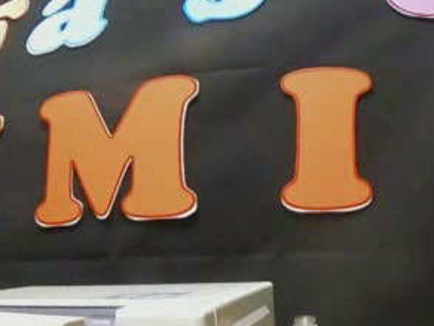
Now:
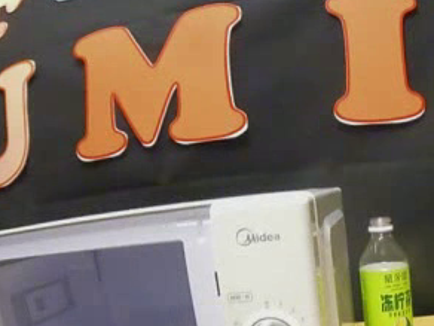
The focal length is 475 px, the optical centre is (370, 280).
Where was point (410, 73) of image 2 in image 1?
[360, 159]
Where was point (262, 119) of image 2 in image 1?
[211, 200]
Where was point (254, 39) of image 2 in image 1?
[210, 115]
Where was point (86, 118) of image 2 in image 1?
[46, 182]
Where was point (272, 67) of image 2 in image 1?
[226, 145]
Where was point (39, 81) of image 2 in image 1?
[6, 137]
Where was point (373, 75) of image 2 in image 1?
[323, 160]
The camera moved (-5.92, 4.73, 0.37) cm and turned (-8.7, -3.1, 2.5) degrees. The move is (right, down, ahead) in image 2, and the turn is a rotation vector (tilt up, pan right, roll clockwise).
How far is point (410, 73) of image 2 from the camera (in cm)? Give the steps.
Match in image 1: (360, 159)
Lens distortion: too large to triangulate
Depth ≈ 74.6 cm
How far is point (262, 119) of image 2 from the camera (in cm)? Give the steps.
Match in image 1: (211, 200)
Lens distortion: too large to triangulate
Depth ≈ 76.6 cm
